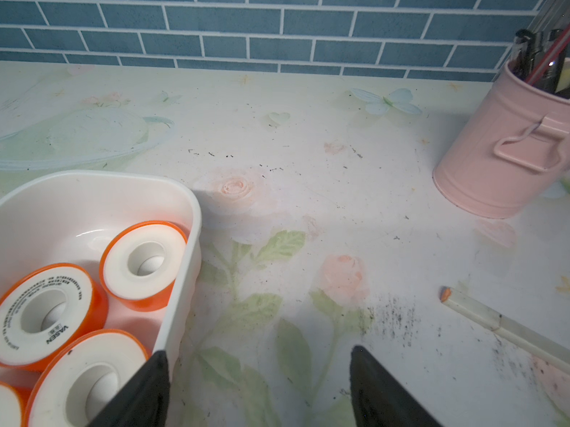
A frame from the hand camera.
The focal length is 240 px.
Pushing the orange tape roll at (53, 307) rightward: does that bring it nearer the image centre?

Yes.

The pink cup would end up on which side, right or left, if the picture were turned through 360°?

Right.

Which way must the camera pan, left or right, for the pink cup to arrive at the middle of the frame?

Right.

